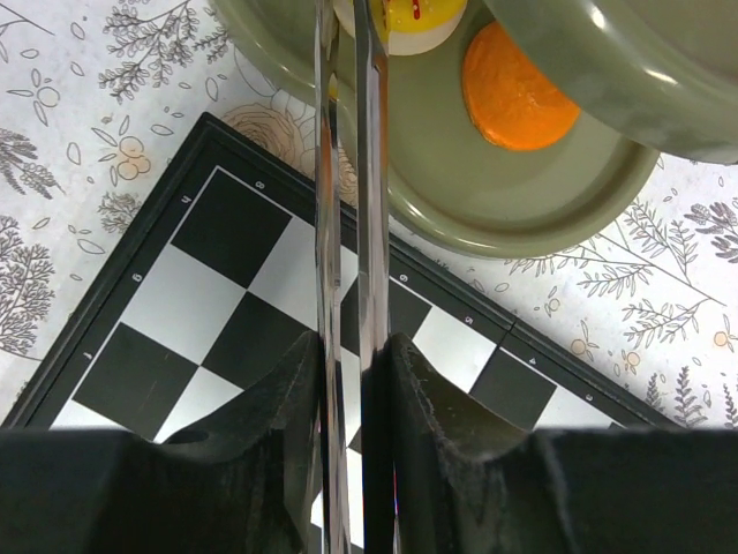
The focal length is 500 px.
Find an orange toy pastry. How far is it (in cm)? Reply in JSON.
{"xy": [524, 114], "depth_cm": 21.5}
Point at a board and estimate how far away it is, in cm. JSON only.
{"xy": [195, 311], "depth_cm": 19.6}
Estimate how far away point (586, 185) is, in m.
0.24
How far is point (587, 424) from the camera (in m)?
0.23
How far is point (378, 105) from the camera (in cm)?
14.6
